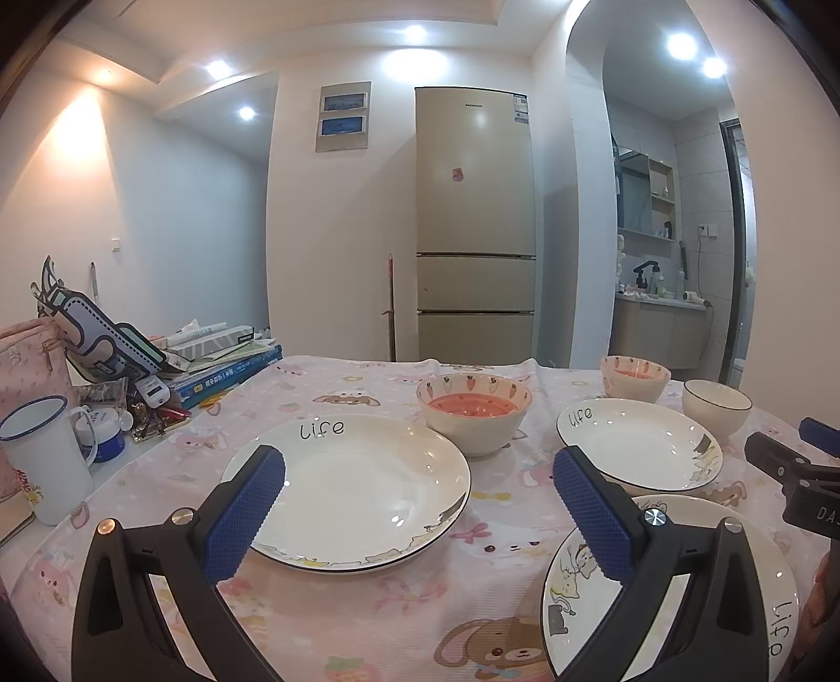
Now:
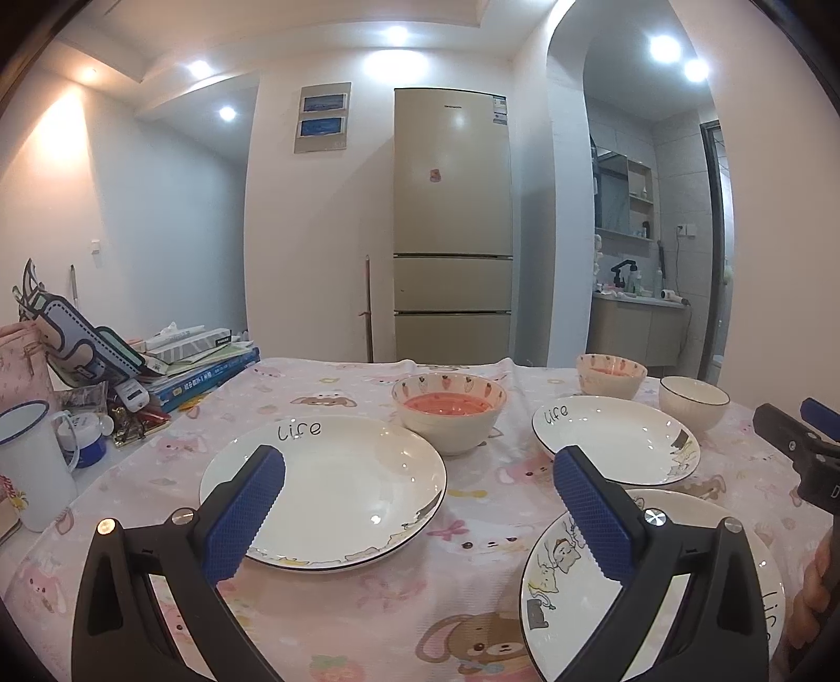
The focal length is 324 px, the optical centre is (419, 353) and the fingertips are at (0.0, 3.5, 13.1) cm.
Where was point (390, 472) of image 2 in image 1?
[413, 473]
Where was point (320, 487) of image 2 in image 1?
[341, 487]
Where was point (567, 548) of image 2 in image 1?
[589, 553]
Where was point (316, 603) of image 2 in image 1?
[334, 604]
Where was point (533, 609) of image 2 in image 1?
[553, 615]
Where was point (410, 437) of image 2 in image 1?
[434, 437]
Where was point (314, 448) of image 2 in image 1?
[335, 447]
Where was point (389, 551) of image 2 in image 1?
[411, 554]
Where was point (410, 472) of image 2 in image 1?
[434, 474]
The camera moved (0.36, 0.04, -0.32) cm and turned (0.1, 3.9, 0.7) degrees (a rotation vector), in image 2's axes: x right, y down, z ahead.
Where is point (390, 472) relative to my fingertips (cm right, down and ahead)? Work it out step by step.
Same point in image 1: (413, 473)
Lens distortion: small
Corrected for the turn = (413, 473) rotated by (-0.1, -3.9, -0.7) degrees = (392, 474)
Parallax in x = 392 − 390 = 2 px, too small to triangulate
Depth ≈ 27.4 cm
Right of the camera ≈ -2.6 cm
Down from the camera ≈ 10.6 cm
From the fingertips = (right, down, depth) − fingertips = (-2.6, 10.6, 27.4) − (0.0, 3.5, 13.1) = (-2.6, 7.1, 14.3) cm
Between the fingers? no
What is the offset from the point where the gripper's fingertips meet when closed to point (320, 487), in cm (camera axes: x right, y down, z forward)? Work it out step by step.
Same point in image 1: (341, 487)
Lens distortion: small
Corrected for the turn = (341, 487) rotated by (-0.1, -3.9, -0.7) degrees = (319, 491)
Parallax in y = 491 − 487 = 4 px, too small to triangulate
Depth ≈ 25.2 cm
Right of the camera ≈ -8.6 cm
Down from the camera ≈ 11.5 cm
From the fingertips = (right, down, depth) − fingertips = (-8.6, 11.5, 25.2) − (0.0, 3.5, 13.1) = (-8.6, 8.0, 12.1) cm
Between the fingers? no
